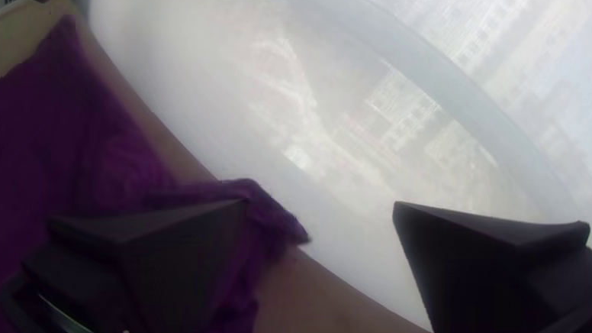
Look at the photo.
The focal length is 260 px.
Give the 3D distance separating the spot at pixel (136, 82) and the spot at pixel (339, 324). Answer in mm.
402 mm.

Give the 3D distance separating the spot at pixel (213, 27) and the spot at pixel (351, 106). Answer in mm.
306 mm.

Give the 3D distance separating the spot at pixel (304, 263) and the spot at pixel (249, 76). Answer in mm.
308 mm.

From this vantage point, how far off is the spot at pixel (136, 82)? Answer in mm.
314 mm.

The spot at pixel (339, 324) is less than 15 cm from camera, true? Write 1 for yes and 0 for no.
0

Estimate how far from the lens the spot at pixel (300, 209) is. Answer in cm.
31.0 cm.

